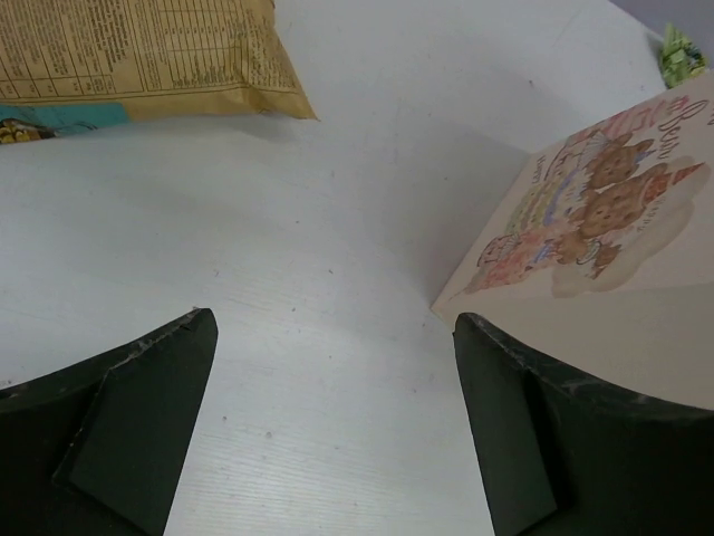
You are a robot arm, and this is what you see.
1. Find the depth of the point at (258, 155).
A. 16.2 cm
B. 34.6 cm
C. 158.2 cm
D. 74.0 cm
B.
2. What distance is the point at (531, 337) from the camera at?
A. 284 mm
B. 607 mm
A.
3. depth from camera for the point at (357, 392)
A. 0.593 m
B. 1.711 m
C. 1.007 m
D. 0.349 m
D.
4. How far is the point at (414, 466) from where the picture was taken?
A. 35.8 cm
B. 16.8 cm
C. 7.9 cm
A.
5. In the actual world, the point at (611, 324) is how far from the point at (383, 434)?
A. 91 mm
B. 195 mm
B.
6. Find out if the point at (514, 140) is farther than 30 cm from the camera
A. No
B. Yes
B.
